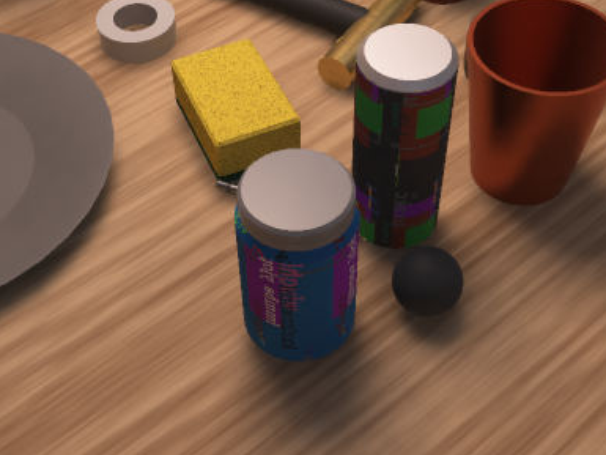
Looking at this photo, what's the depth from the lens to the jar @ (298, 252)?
Roughly 47.9 cm.
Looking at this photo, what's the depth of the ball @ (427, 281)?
Roughly 54.2 cm.
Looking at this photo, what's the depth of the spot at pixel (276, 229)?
Roughly 46.9 cm.
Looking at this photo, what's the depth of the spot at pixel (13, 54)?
Roughly 70.0 cm.
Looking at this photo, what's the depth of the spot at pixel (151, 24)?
Roughly 74.0 cm.
